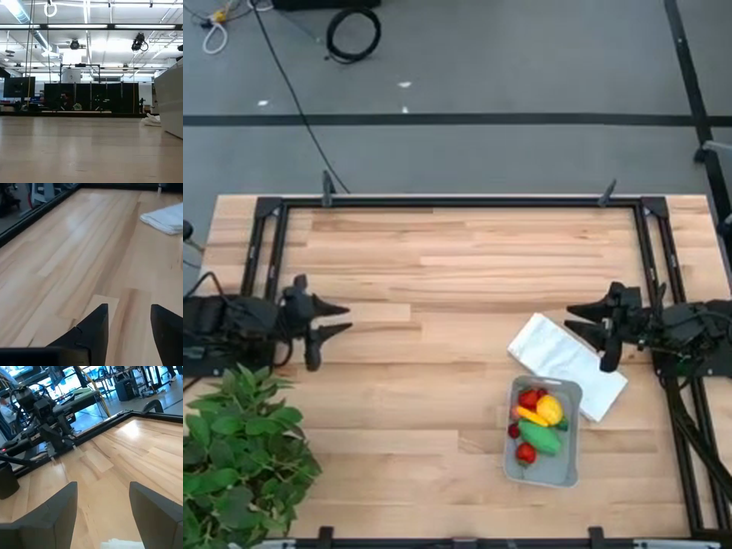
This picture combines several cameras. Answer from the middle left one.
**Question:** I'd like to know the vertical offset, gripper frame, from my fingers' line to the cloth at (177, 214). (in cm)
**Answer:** 6.5 up

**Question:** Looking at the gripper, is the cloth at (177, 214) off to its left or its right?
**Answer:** right

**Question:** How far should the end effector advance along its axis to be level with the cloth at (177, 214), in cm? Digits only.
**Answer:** 39.6

